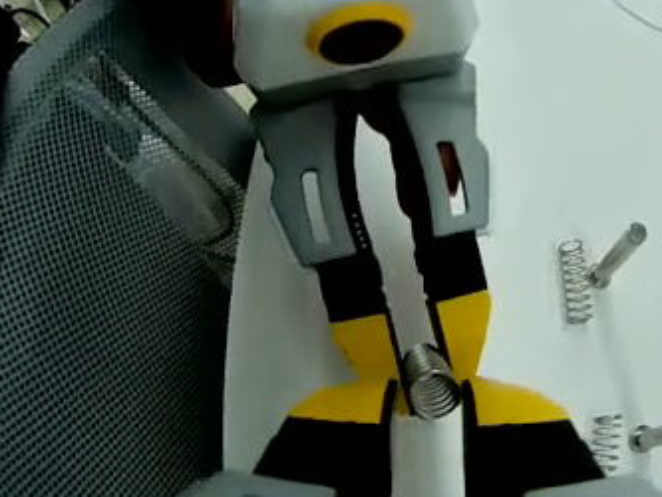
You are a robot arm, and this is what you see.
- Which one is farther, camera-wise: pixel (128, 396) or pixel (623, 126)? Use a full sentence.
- In terms of distance to the camera, between pixel (128, 396) and pixel (623, 126) the larger belongs to pixel (623, 126).
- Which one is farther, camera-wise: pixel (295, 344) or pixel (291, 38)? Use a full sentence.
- In terms of distance to the camera, between pixel (295, 344) and pixel (291, 38) the larger belongs to pixel (295, 344).
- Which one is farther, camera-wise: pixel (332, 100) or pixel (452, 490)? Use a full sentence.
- In terms of distance to the camera, between pixel (332, 100) and pixel (452, 490) the larger belongs to pixel (452, 490).
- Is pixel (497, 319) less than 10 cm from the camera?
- no
